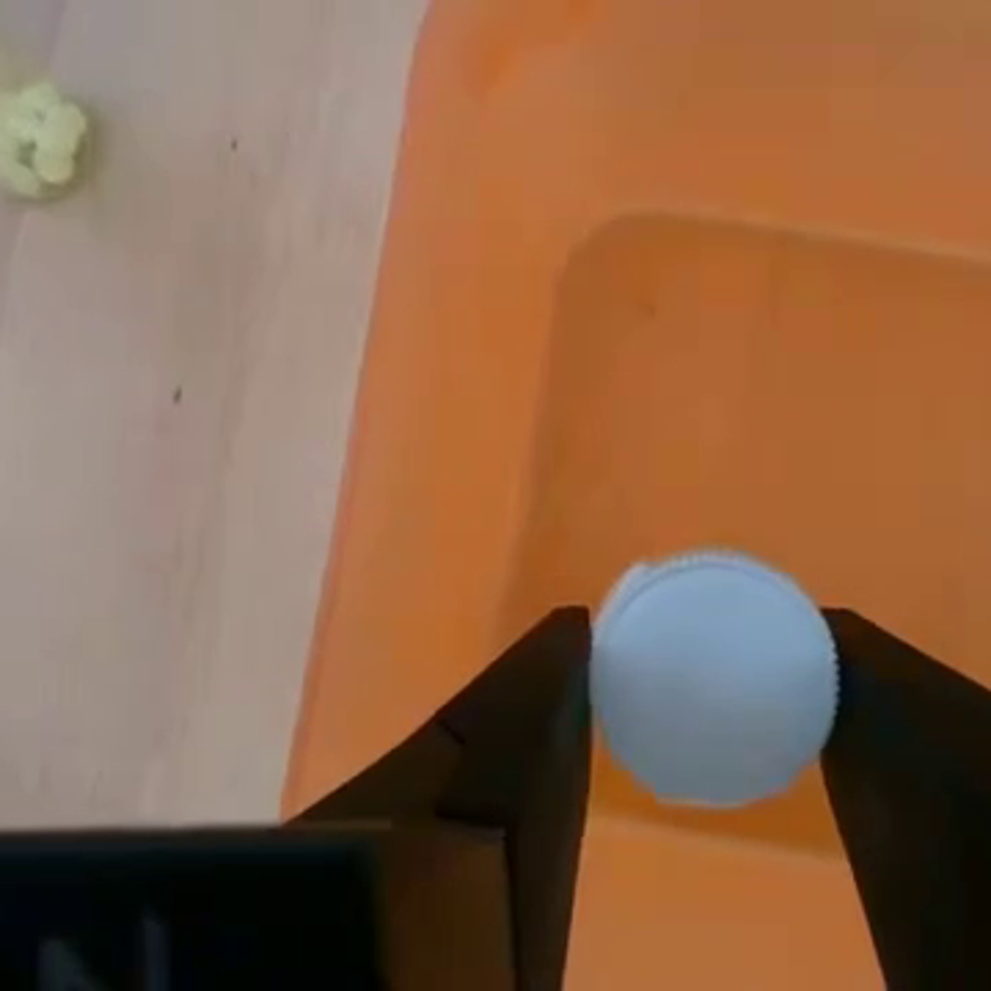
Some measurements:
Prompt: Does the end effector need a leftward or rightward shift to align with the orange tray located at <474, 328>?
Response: left

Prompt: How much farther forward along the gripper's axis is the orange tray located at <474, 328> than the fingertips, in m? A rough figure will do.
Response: 0.07 m

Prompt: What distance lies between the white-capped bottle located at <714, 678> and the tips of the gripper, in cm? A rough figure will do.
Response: 2 cm

